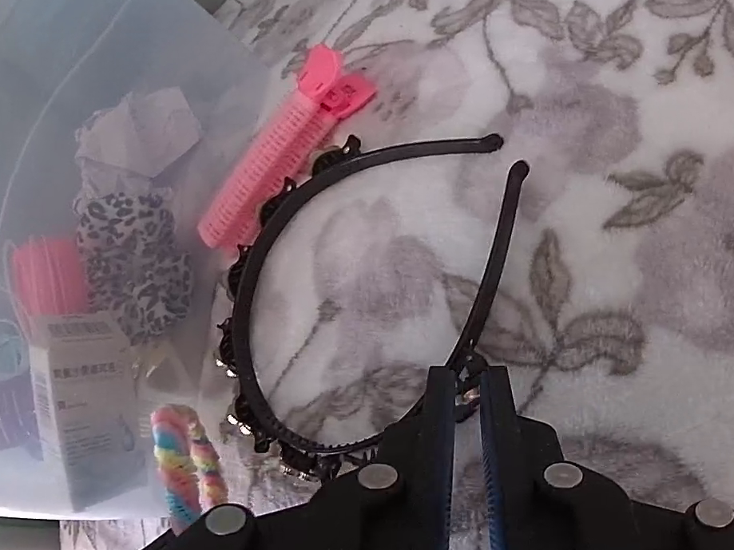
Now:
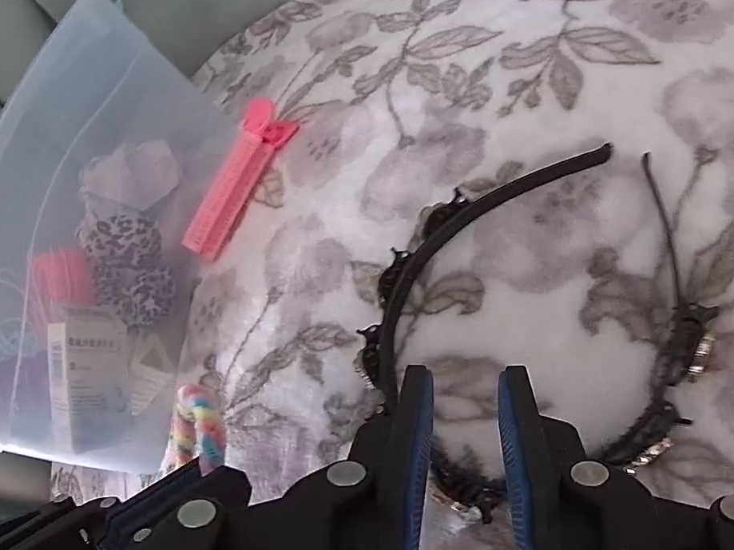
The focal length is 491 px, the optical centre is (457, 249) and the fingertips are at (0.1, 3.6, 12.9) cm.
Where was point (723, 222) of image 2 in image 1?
out of view
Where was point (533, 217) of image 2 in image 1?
[723, 240]
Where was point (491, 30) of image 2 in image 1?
out of view
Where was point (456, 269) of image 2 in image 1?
[604, 305]
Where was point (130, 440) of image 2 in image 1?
[143, 483]
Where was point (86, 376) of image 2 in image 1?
[81, 414]
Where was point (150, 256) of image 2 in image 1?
[159, 243]
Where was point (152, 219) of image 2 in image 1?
[163, 192]
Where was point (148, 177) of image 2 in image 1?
[159, 135]
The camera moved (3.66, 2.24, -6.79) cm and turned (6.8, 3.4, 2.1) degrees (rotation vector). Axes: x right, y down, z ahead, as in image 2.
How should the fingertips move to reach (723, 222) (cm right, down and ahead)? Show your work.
In image 1: out of view, so can't triangulate
Depth ≈ 15.7 cm
Right of the camera ≈ 9.5 cm
Down from the camera ≈ -1.0 cm
Offset = (right, down, depth) − fingertips = (9.5, -1.0, 15.7) − (0.1, 3.6, 12.9) = (9.4, -4.6, 2.8) cm
Would closing now pinch that exact spot? no
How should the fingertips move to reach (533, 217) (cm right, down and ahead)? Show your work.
In image 1: (723, 240)
Lens distortion: too large to triangulate
Depth ≈ 19.4 cm
Right of the camera = (x − centre x) × depth / focal length = (533 − 457) × 19.4 / 491 = 3.0 cm
Down from the camera = (y − centre y) × depth / focal length = (217 − 249) × 19.4 / 491 = -1.3 cm
Offset = (right, down, depth) − fingertips = (3.0, -1.3, 19.4) − (0.1, 3.6, 12.9) = (2.9, -4.9, 6.5) cm
Would closing now pinch that exact spot? no
